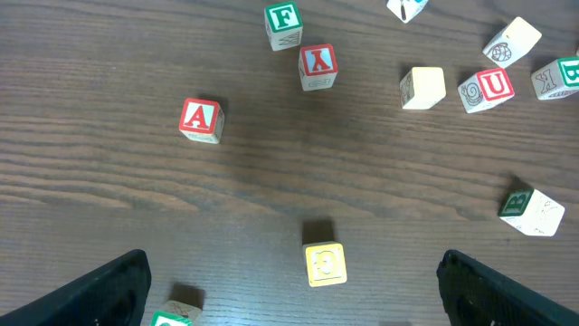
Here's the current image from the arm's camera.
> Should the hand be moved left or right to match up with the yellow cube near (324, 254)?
right
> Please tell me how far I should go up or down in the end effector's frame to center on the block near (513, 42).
up 5.4 cm
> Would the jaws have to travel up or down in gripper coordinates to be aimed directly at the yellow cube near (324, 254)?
down
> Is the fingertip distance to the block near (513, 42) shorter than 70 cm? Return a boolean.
true
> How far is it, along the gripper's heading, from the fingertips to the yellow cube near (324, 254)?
about 10.7 cm
